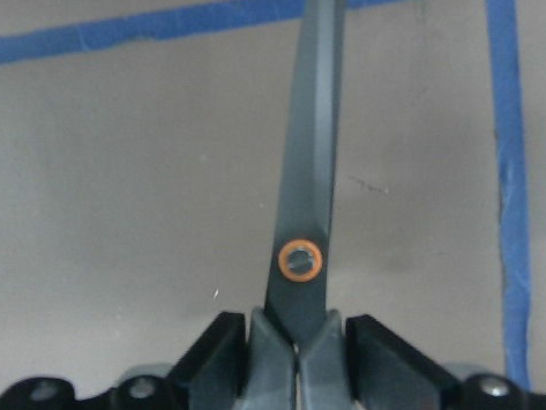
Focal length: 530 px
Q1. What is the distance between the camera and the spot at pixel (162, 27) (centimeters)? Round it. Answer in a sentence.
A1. The camera is separated from the spot at pixel (162, 27) by 19cm.

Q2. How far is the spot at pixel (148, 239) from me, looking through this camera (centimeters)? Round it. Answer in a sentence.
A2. Along the camera's viewing axis, the spot at pixel (148, 239) is 21cm out.

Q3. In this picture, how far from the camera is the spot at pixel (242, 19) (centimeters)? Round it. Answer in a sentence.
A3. Relative to the camera, the spot at pixel (242, 19) sits at a depth of 19cm.

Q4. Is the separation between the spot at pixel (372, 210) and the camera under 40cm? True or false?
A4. true

